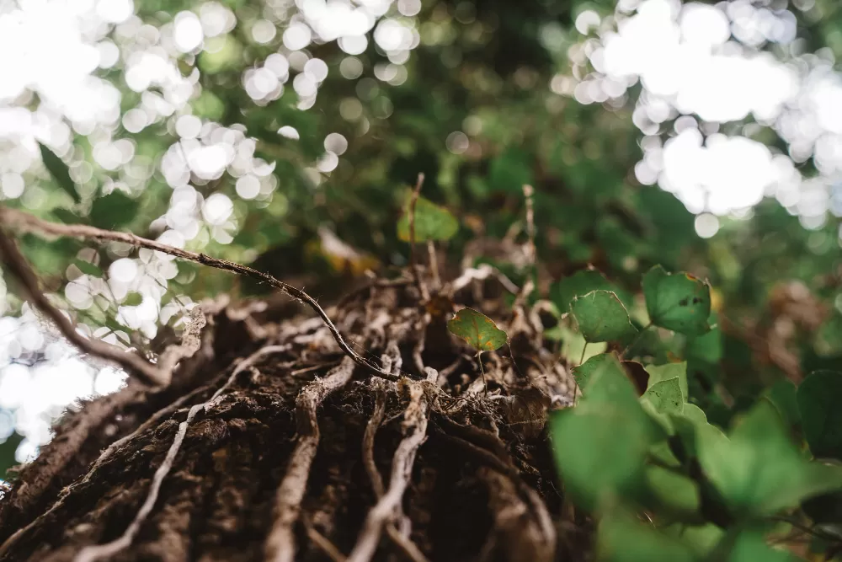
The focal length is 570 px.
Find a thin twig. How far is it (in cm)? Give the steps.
Position in the image: (413, 238)
Endpoints: (419, 173), (423, 298)
Size in pixels = sqrt((423 - 419)^2 + (298 - 173)^2) = 125 px
True size ≈ 8.2 cm
Depth = focal length * true size / size in pixels = 570 * 8.2 / 125 = 37.4 cm
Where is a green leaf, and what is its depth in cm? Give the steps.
Position in the image: (604, 439)
Endpoints: (592, 508), (614, 358)
Size in pixels = sqrt((614 - 592)^2 + (508 - 358)^2) = 152 px
True size ≈ 5.0 cm
Depth = focal length * true size / size in pixels = 570 * 5.0 / 152 = 18.8 cm
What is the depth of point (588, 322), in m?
0.304
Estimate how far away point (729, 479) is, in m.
0.201
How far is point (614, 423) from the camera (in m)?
0.187
